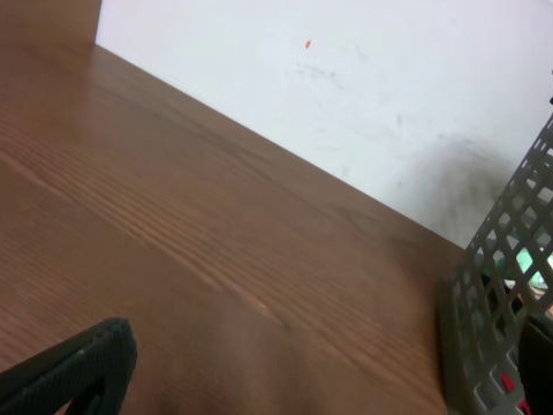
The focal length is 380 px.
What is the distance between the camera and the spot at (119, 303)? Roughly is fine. 29 cm
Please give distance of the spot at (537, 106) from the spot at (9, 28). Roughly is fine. 74 cm
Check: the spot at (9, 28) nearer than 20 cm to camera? no
